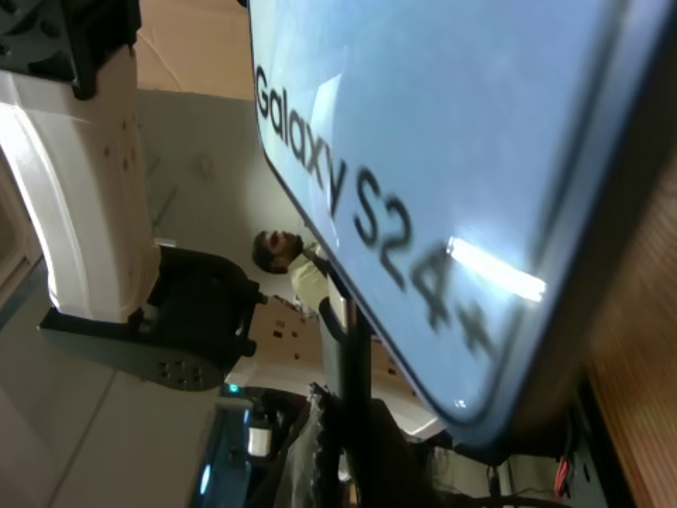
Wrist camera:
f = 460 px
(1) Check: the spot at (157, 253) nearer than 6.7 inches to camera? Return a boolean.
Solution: False
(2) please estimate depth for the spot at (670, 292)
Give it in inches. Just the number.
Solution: 13.9
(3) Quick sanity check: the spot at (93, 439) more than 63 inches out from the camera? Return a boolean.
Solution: True
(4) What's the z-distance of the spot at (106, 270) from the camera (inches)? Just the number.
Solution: 11.2
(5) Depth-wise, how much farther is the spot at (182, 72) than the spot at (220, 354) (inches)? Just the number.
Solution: 20.4
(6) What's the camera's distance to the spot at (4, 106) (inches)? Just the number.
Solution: 8.1
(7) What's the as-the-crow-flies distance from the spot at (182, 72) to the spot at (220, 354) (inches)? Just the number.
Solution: 27.1
